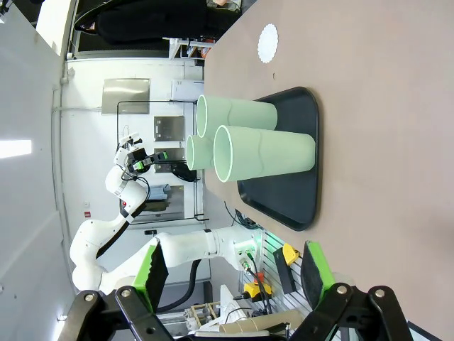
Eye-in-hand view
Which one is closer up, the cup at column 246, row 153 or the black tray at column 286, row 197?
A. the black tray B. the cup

B

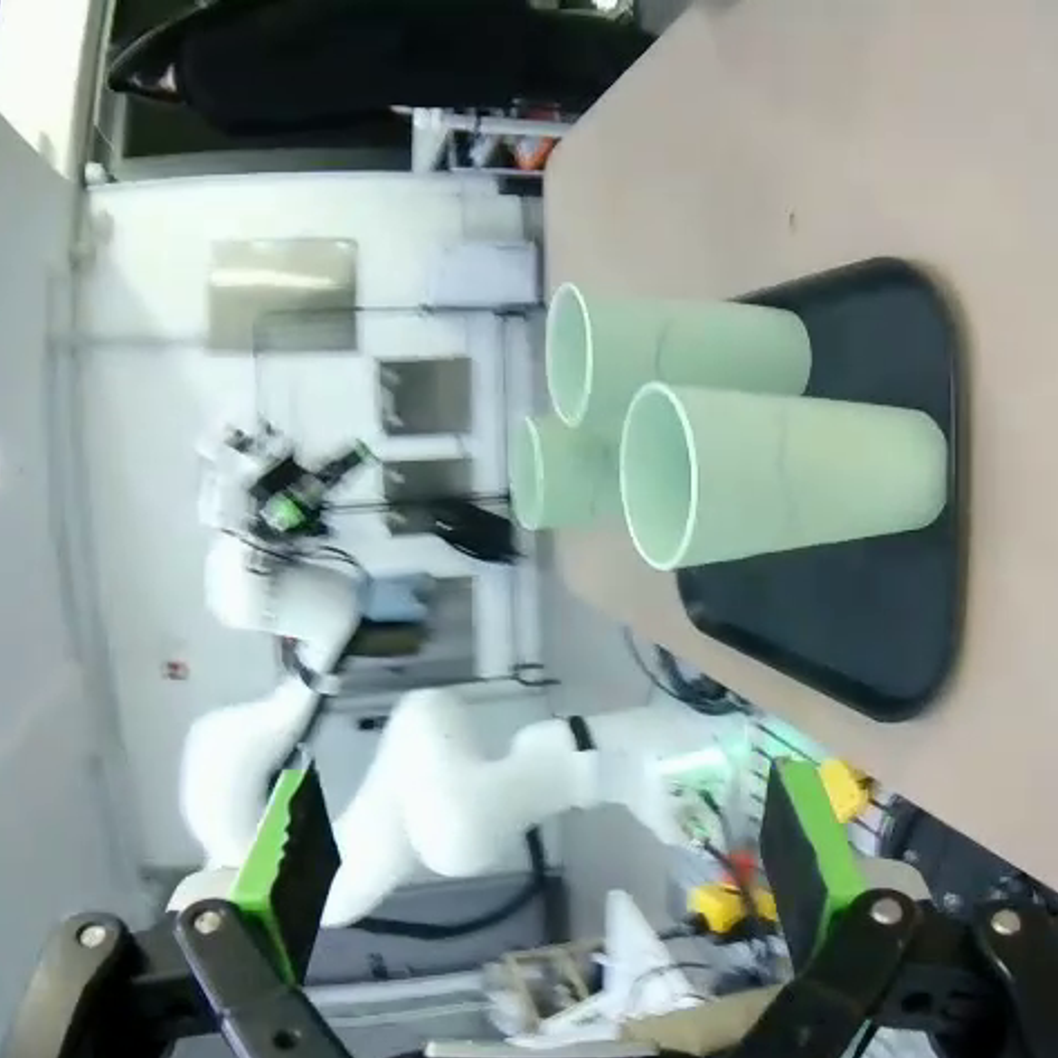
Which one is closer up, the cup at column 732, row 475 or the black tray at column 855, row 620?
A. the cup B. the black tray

A

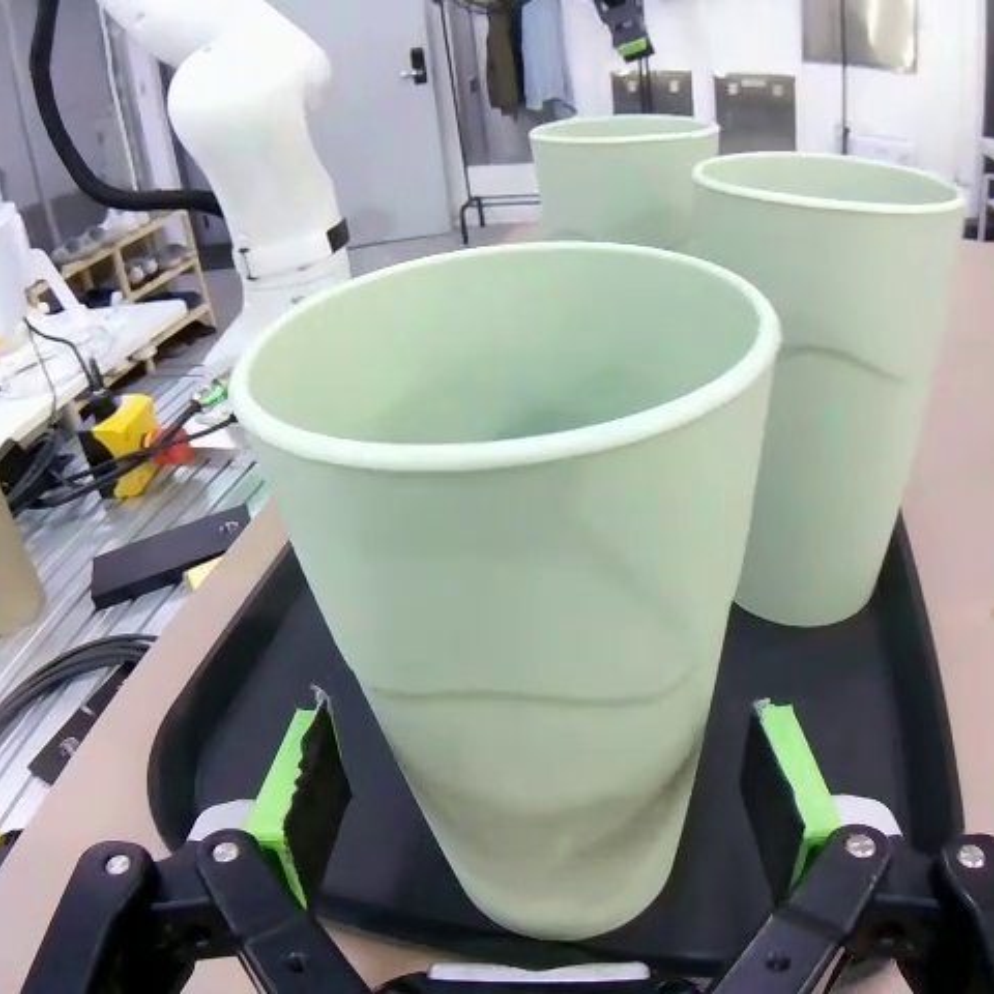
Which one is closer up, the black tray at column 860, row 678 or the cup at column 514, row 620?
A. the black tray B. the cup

B

